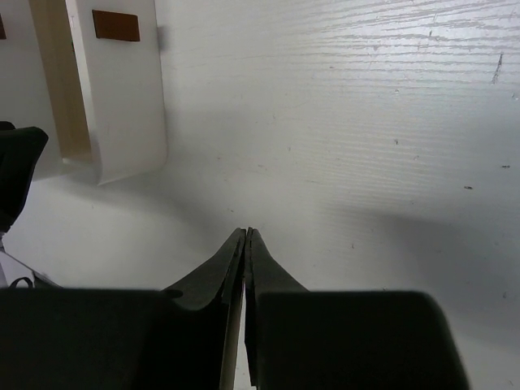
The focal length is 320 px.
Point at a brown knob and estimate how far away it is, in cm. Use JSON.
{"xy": [116, 24], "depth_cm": 26.2}
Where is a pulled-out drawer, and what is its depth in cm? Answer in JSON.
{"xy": [123, 97], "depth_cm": 28.6}
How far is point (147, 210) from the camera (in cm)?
39.1
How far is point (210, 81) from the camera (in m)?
0.282
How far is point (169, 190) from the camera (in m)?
0.356
